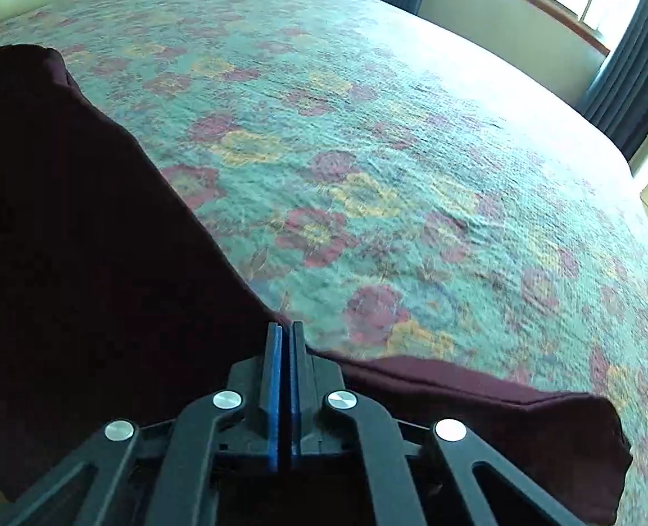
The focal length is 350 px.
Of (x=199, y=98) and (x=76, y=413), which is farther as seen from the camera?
(x=199, y=98)

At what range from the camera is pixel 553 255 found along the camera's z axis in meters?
0.416

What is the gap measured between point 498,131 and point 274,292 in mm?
565

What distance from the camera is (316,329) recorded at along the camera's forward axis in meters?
0.277

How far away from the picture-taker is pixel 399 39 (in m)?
0.762

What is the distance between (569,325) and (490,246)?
0.503 ft

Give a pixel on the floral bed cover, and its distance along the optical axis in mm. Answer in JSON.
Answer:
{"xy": [398, 136], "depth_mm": 469}

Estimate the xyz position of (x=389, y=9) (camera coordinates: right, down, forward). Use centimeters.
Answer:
(26.2, -90.4, 97.7)

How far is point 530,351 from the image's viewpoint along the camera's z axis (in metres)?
0.315

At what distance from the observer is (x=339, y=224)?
345 mm

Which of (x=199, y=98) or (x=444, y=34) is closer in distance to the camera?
(x=199, y=98)

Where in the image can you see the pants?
(60, 248)

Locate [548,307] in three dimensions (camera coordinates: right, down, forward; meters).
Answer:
(0.280, 0.057, 0.357)

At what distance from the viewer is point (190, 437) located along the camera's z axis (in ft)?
0.206

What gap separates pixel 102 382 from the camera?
0.582ft

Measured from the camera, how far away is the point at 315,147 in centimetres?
40.1

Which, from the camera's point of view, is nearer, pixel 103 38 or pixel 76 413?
pixel 76 413

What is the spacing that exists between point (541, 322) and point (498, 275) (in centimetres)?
8.0

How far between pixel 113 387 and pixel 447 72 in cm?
85.9
